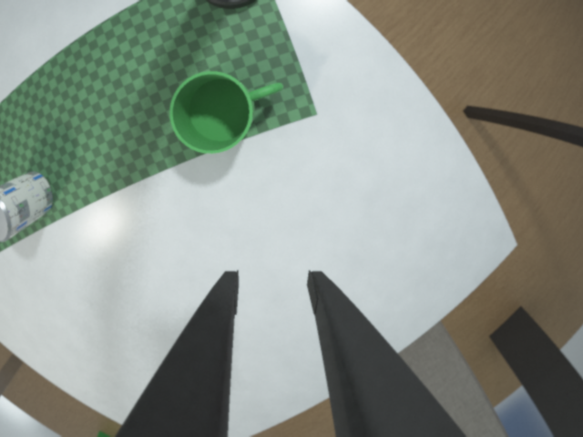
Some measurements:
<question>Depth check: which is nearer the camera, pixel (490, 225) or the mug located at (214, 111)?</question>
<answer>The mug located at (214, 111), by the look of it.</answer>
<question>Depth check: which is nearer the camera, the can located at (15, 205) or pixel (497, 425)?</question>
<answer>The can located at (15, 205), by the look of it.</answer>
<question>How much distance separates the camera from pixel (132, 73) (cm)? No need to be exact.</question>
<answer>Somewhere near 30 cm.</answer>
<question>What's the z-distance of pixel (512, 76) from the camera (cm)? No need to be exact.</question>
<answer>117 cm or so.</answer>
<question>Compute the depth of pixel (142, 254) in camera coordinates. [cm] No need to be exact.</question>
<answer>Pixel (142, 254) sits about 41 cm away.</answer>
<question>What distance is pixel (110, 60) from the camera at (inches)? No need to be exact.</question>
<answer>11 in or so.</answer>
